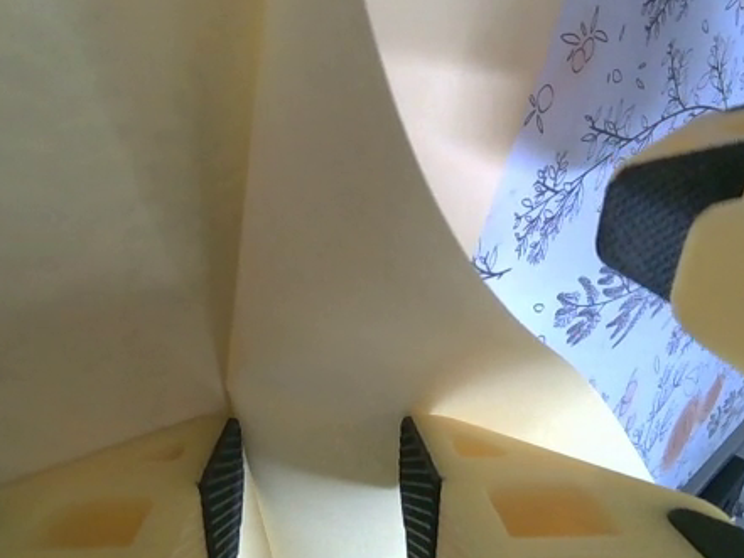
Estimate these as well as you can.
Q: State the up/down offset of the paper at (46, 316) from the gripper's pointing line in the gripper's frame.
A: Up by 3.1 centimeters
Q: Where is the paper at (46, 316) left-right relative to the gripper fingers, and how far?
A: Left by 3.0 centimeters
